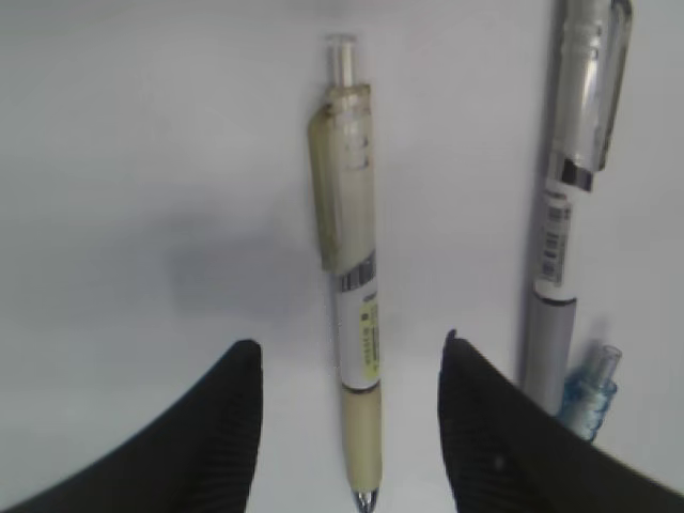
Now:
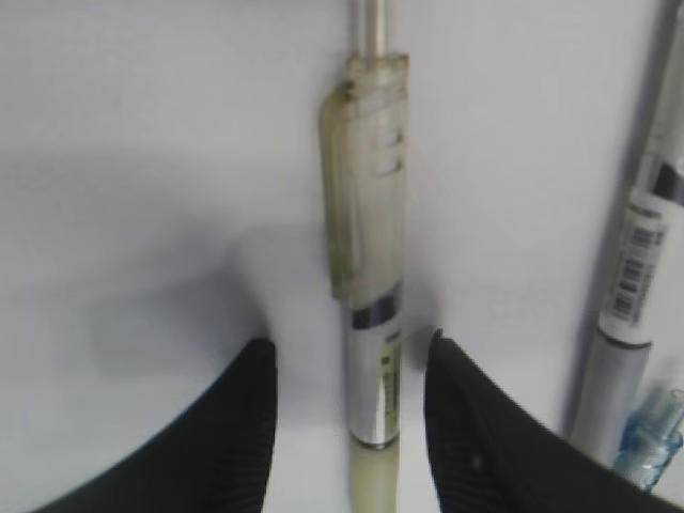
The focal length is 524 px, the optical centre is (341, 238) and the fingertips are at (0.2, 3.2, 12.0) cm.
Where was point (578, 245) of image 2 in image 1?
[510, 223]
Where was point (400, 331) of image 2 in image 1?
[375, 293]
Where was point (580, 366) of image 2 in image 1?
[525, 325]
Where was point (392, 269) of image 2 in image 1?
[366, 242]
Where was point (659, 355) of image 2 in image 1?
[590, 316]
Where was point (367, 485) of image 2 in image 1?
[355, 426]
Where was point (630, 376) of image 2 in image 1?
[562, 329]
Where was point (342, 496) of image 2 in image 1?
[335, 429]
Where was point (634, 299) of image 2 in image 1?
[555, 264]
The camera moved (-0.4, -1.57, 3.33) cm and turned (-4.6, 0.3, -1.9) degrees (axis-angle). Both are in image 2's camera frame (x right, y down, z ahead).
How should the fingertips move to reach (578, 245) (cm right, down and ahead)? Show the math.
Match in image 1: (510, 223)
Lens distortion: small
Corrected for the turn = (510, 223) rotated by (4.6, -0.3, 1.9) degrees = (509, 186)
Parallax in x = 509 - 578 = -69 px
Pixels from centre = 509 - 341 = 168 px
Depth = (focal length * move right - pixels from centre * move ahead) / parallax = (524 * (-0.4) - 168 * 3.33) / (-69) = (-209.6 - 559.44) / (-69) = -769.04 / (-69) = 11.1 cm
Right of the camera = (x - centre x) * depth / focal length = (578 - 341) * 11.1 / 524 = 5.0 cm
Down from the camera = (y - centre y) * depth / focal length = (245 - 238) * 11.1 / 524 = 0.1 cm
Offset = (right, down, depth) - fingertips = (5.0, 0.1, 11.1) - (0.2, 3.2, 12.0) = (4.8, -3.1, -0.9) cm
Between the fingers? no
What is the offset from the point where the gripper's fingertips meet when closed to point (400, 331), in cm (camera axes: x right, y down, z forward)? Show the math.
Match in image 1: (375, 293)
Lens distortion: small
Corrected for the turn = (375, 293) rotated by (4.6, -0.3, 1.9) degrees = (371, 252)
Parallax in y = 252 - 331 = -79 px
Pixels from centre = 252 - 238 = 14 px
Depth = (focal length * move down - pixels from centre * move ahead) / parallax = (524 * (-1.57) - 14 * 3.33) / (-79) = (-822.68 - 46.62) / (-79) = -869.3 / (-79) = 11.0 cm
Right of the camera = (x - centre x) * depth / focal length = (400 - 341) * 11.0 / 524 = 1.2 cm
Down from the camera = (y - centre y) * depth / focal length = (331 - 238) * 11.0 / 524 = 2.0 cm
Offset = (right, down, depth) - fingertips = (1.2, 2.0, 11.0) - (0.2, 3.2, 12.0) = (1.0, -1.2, -1.0) cm
Between the fingers? maybe
